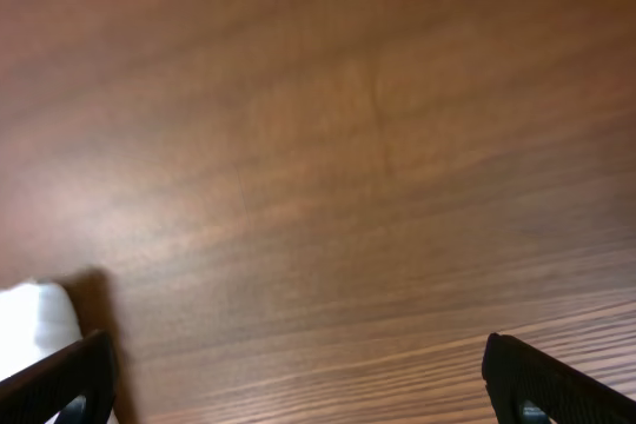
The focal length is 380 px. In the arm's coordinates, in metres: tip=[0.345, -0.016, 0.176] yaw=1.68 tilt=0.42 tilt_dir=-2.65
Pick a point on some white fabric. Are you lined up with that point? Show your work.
White fabric: pixel (4, 328)
Going straight down, the gripper lands at: (352, 247)
Offset right in the picture ≈ -0.256 m
Offset up in the picture ≈ -0.061 m
Picture right, in the arm's axes = (cos(yaw), sin(yaw)) = (cos(1.68), sin(1.68)) = (-0.109, 0.994)
Picture up, in the arm's axes = (-sin(yaw), cos(yaw)) = (-0.994, -0.109)
Move = offset right × picture right + offset up × picture up = -0.256 × (-0.109, 0.994) + (-0.061) × (-0.994, -0.109) = (0.089, -0.248) m
Target = tip + move = (0.345, -0.016) + (0.089, -0.248) = (0.434, -0.264) m
Length of the move = √(0.089² + (-0.248)²) = 0.263 m
Lined up (within 0.02 m)? 0.263 ≥ 0.02, so no
